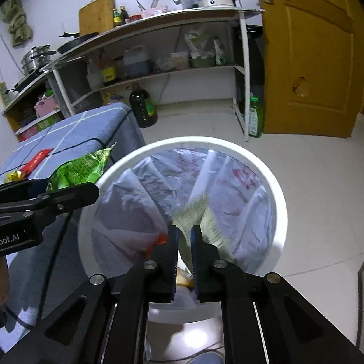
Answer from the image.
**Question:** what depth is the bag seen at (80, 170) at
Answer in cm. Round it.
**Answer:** 13 cm.

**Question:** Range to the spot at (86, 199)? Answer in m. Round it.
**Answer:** 0.12 m.

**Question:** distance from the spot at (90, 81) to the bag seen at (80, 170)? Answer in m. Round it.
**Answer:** 1.17 m.

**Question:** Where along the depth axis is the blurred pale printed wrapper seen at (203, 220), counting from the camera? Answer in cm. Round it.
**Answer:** 13 cm.

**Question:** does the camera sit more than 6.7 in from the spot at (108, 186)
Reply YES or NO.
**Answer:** YES.

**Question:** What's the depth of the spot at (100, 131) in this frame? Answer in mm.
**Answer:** 304 mm.

